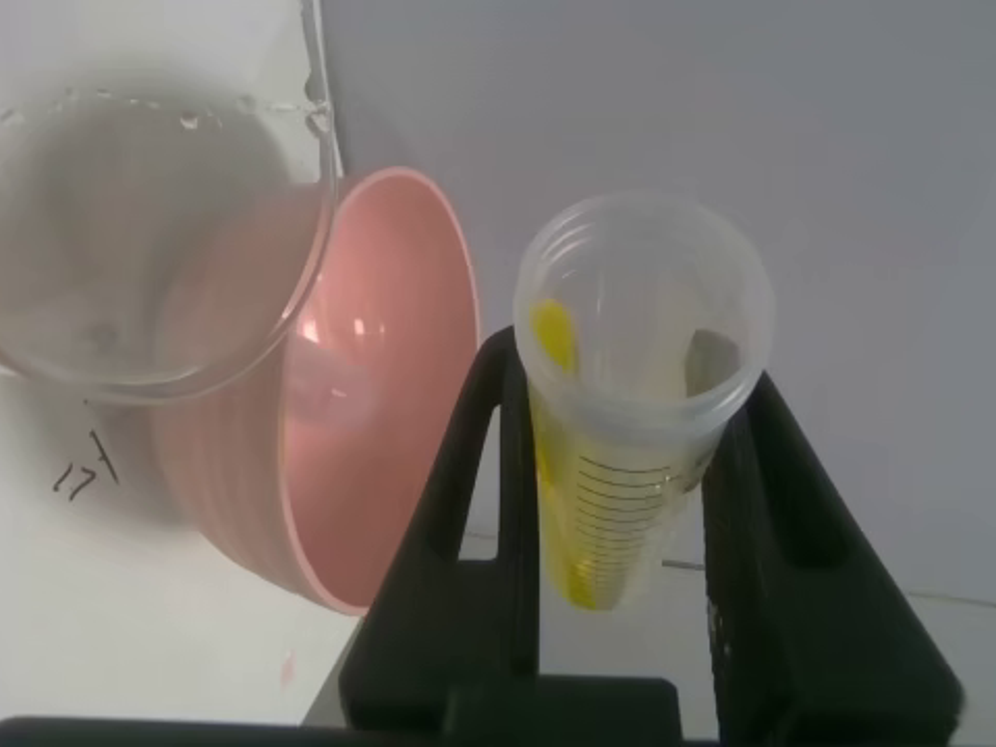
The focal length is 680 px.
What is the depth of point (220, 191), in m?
0.236
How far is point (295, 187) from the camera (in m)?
0.277
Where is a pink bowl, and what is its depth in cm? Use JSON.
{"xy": [366, 366], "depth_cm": 28.3}
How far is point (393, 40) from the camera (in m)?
0.280
